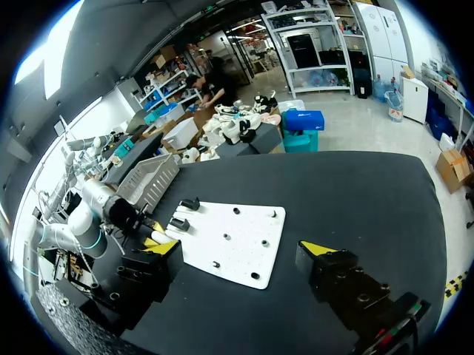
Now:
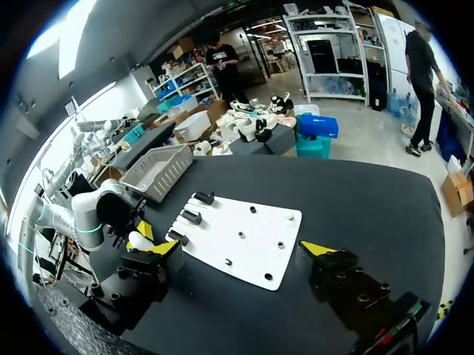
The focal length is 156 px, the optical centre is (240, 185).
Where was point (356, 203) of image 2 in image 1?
[342, 193]
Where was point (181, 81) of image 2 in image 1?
[166, 90]
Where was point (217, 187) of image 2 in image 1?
[202, 192]
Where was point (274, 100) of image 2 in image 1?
[257, 99]
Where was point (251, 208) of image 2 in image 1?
[234, 209]
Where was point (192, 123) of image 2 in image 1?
[179, 131]
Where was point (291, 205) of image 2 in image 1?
[274, 203]
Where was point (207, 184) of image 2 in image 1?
[194, 190]
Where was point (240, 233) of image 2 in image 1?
[225, 235]
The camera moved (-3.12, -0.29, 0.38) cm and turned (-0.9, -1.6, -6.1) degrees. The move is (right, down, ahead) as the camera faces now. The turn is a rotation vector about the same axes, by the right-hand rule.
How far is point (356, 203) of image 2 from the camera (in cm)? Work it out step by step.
In image 1: (342, 193)
Lens distortion: too large to triangulate
Depth ≈ 25.4 cm
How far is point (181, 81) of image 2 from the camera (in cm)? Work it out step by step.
In image 1: (166, 90)
Lens distortion: too large to triangulate
Depth ≈ 336.3 cm
